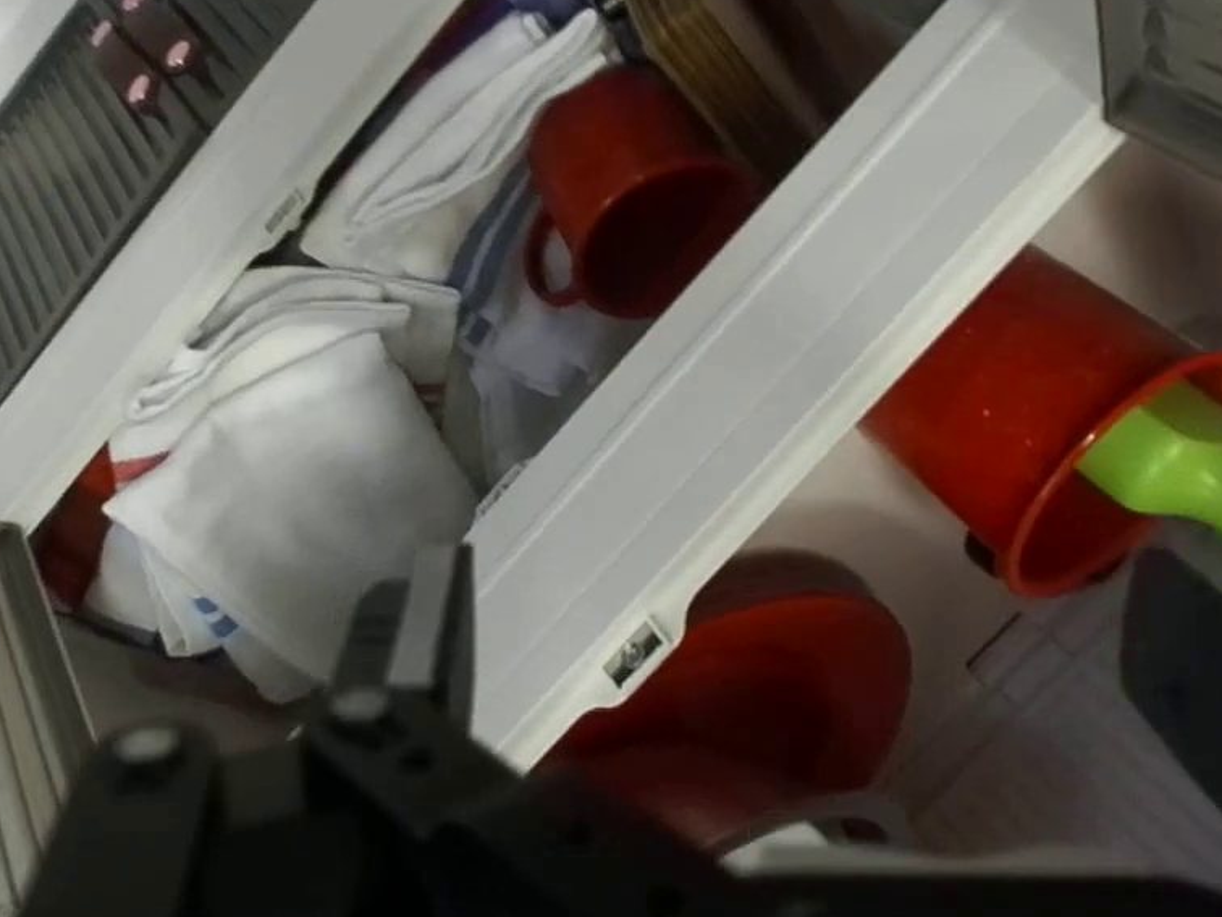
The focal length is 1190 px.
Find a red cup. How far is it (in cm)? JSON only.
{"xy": [1054, 356], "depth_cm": 34.4}
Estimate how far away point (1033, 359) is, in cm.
34.6
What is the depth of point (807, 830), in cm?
44.3
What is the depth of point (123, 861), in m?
0.092
